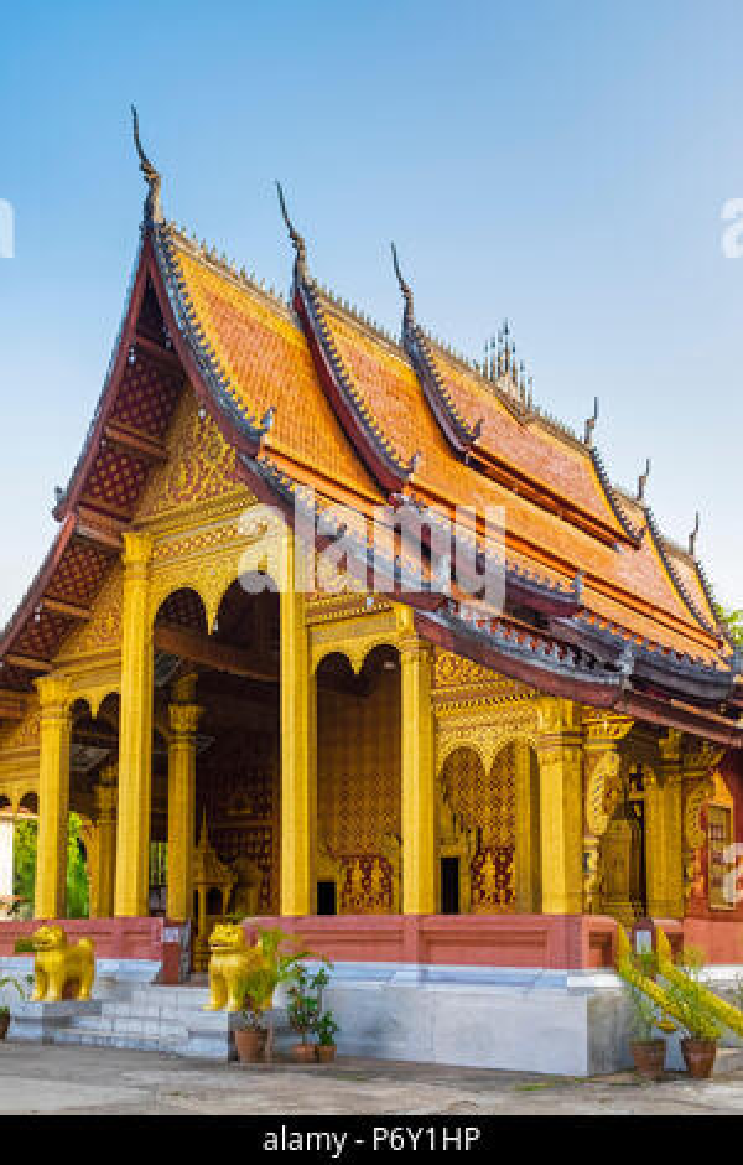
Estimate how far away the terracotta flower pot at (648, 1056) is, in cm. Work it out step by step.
Opposite edges: (651, 1038), (651, 1079)
Real size ~ 29.1 cm
Size in pixels = 1079 - 1038 = 41 px
Focal length ~ 1370 px
Distance = focal length * real size / size in pixels = 1370 * 29.1 / 41 = 972.4 cm
